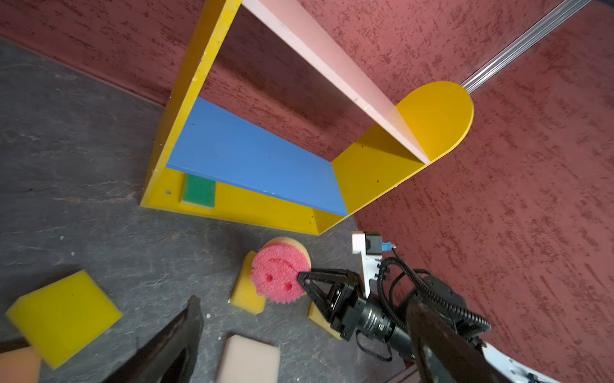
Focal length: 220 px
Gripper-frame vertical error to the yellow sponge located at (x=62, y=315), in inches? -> 6 inches down.
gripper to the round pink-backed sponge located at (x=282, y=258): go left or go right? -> Left.
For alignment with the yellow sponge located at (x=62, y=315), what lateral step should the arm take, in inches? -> 12 inches to the left.
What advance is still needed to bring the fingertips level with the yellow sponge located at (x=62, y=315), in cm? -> 12 centimetres.
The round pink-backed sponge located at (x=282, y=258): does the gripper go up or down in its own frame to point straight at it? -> Down.
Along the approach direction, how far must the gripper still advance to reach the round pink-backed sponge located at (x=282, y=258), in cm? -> 21 centimetres.
